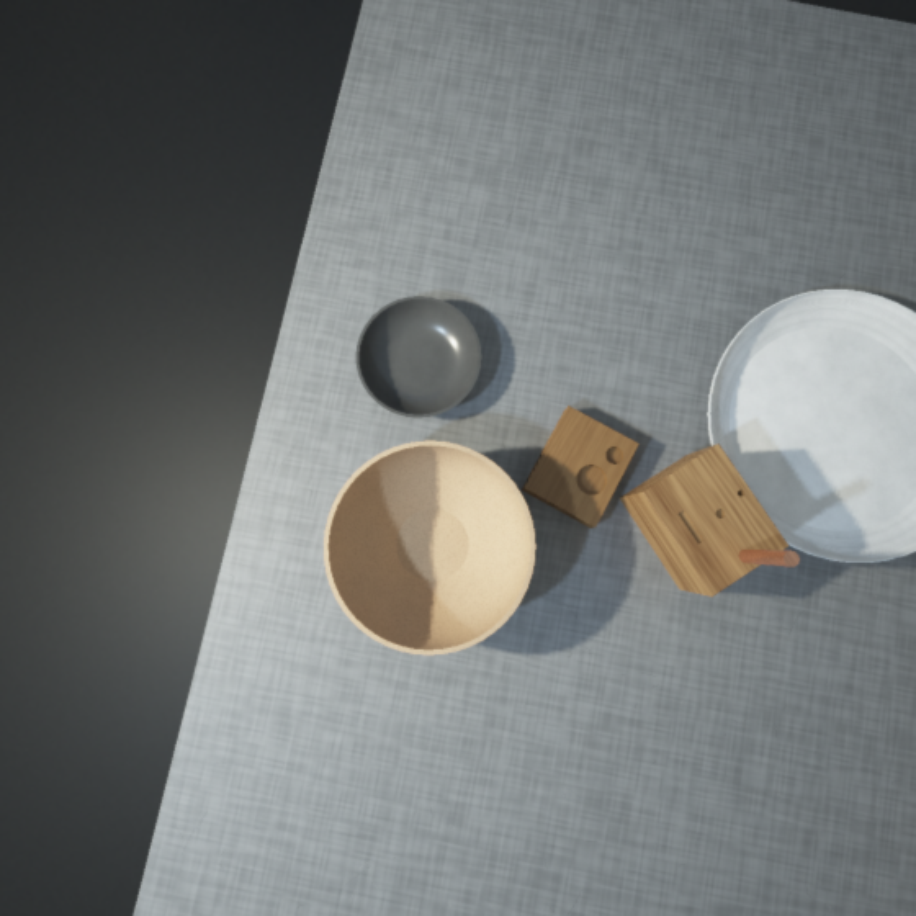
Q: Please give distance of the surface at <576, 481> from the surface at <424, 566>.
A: 16 centimetres
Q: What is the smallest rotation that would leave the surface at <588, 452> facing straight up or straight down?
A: 0 degrees
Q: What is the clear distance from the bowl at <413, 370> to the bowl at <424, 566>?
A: 4 centimetres
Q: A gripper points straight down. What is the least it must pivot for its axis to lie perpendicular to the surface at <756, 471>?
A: 0 degrees
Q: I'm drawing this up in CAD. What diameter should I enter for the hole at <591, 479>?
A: 3 centimetres
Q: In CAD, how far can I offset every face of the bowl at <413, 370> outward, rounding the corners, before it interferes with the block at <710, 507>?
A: 17 centimetres
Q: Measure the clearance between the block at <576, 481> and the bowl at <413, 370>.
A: 9 centimetres
